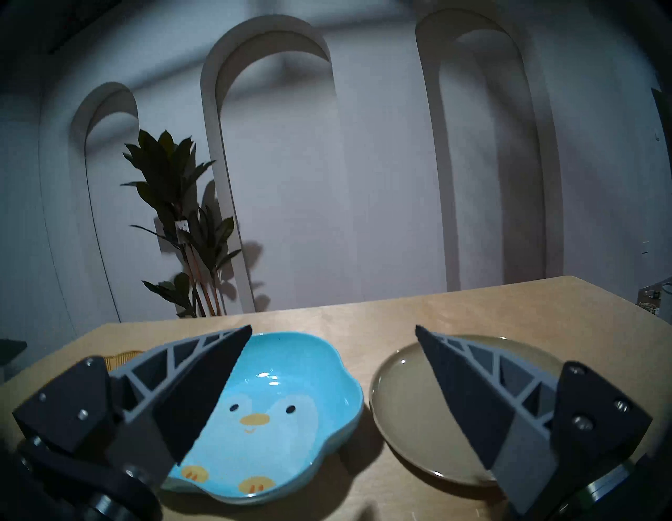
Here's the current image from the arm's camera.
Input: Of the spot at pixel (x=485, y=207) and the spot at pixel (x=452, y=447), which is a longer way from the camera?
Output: That's the spot at pixel (x=485, y=207).
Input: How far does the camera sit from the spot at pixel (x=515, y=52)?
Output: About 1.34 meters.
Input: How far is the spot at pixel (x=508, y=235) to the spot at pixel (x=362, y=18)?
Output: 1.61 meters
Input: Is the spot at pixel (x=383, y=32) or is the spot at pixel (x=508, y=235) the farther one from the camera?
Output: The spot at pixel (x=508, y=235) is more distant.
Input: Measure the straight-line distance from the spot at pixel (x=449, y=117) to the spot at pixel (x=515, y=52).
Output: About 0.74 meters.
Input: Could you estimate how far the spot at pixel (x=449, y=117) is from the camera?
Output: Its depth is about 1.49 meters.
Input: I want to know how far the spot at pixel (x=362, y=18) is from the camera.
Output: Depth: 1.23 meters.
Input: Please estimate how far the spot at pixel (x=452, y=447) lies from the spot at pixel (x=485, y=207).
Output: I'd say 1.72 meters.
